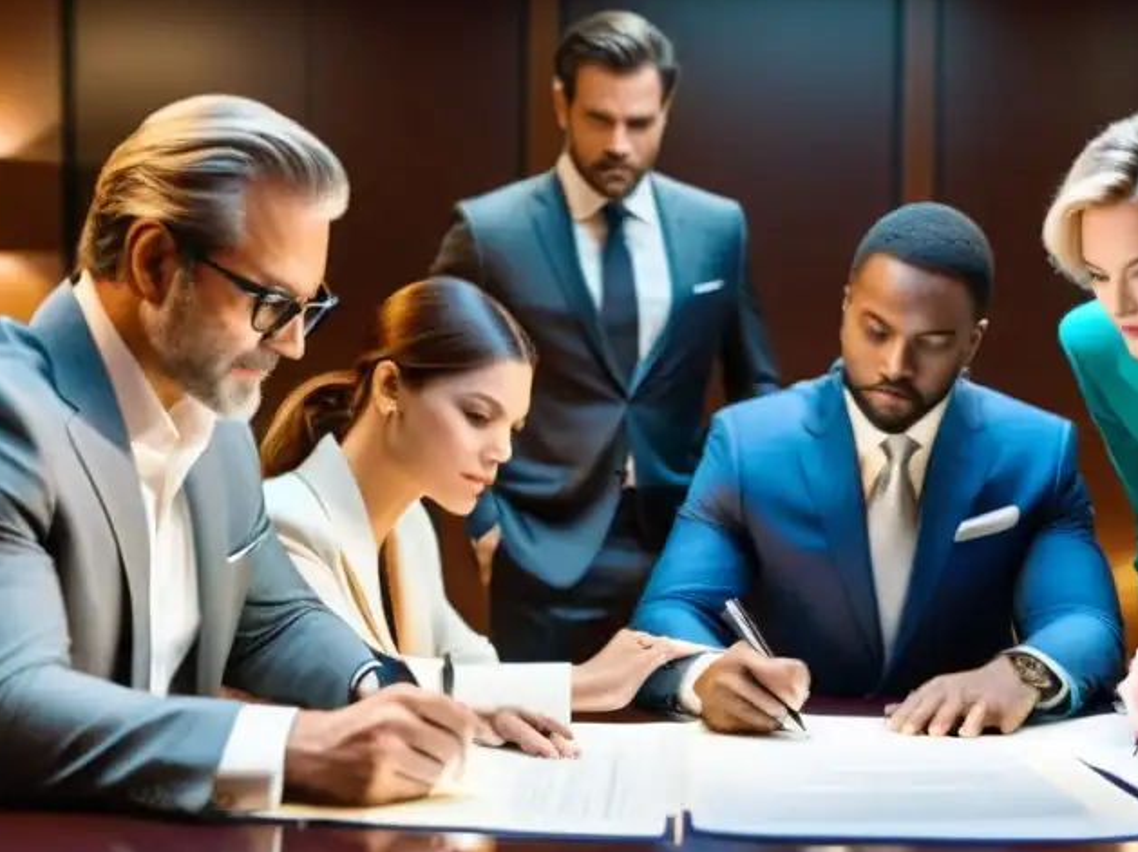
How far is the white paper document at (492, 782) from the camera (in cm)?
144.3
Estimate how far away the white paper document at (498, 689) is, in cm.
208.4
